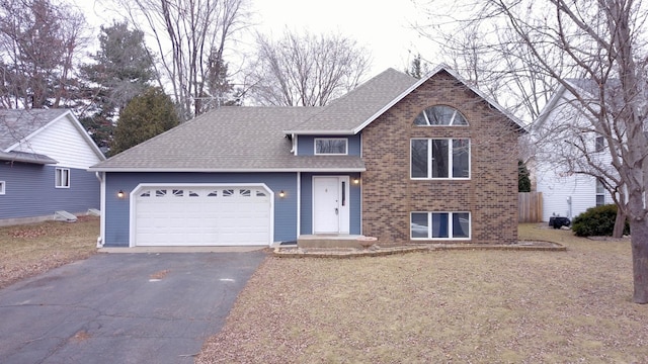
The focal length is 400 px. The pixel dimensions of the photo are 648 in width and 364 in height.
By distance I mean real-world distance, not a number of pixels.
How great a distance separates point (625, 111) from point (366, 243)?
7243mm

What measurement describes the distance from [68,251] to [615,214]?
20007 mm

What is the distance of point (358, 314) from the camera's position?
20.4 feet

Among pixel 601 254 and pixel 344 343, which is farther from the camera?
pixel 601 254

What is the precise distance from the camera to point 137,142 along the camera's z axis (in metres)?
21.4

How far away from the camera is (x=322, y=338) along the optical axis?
5336 mm

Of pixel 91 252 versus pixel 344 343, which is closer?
pixel 344 343

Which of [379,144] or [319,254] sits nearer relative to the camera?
[319,254]

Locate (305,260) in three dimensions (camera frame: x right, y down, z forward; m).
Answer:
(-0.51, 2.12, 10.68)

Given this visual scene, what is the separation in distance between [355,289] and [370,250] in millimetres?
4221

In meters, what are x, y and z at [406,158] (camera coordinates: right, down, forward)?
(2.74, -0.79, 13.12)

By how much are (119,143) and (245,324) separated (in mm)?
19008

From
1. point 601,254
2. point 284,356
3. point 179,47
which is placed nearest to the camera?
point 284,356

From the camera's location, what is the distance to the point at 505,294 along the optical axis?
7016 millimetres

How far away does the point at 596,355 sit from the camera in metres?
4.75

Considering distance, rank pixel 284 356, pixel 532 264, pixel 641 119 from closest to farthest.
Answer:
pixel 284 356
pixel 641 119
pixel 532 264

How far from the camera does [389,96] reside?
15.5m

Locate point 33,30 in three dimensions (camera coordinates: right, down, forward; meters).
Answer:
(-4.63, -2.42, 6.31)

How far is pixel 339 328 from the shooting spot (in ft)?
18.6

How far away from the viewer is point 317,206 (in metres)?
13.6

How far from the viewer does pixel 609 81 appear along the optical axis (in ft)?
22.7

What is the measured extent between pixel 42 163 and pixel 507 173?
69.9 ft

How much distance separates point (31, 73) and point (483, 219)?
12.5 meters
